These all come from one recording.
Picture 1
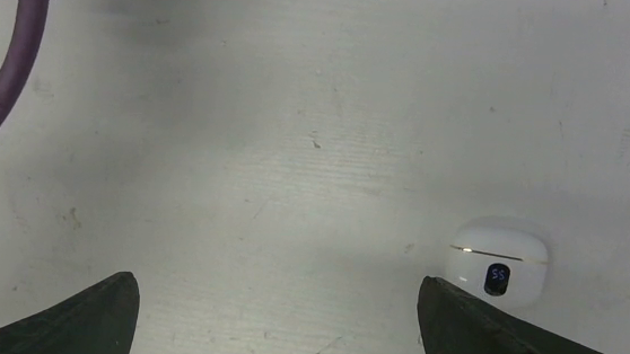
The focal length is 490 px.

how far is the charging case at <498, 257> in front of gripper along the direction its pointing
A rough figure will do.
about 0.08 metres
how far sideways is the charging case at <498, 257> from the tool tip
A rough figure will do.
0.12 metres right
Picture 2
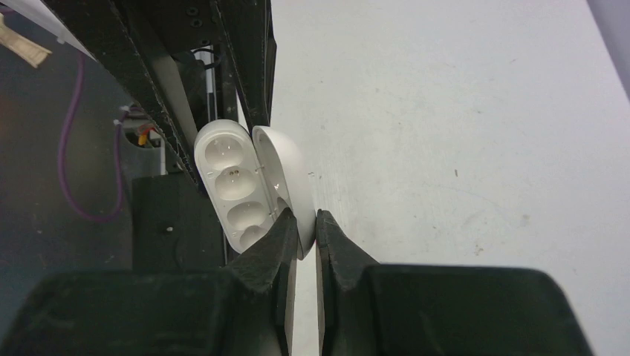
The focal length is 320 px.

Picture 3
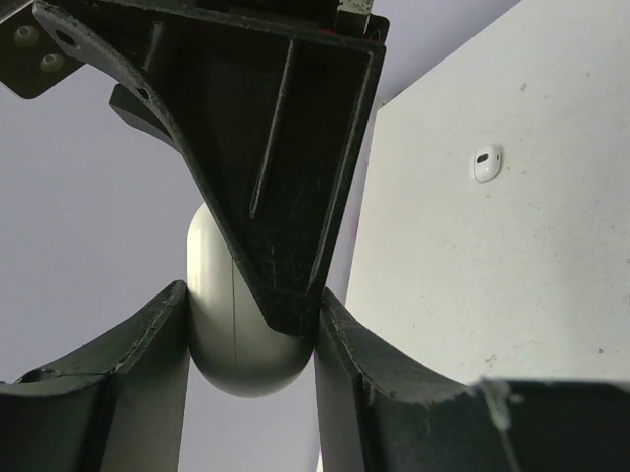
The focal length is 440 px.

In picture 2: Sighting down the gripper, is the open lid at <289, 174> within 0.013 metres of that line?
no
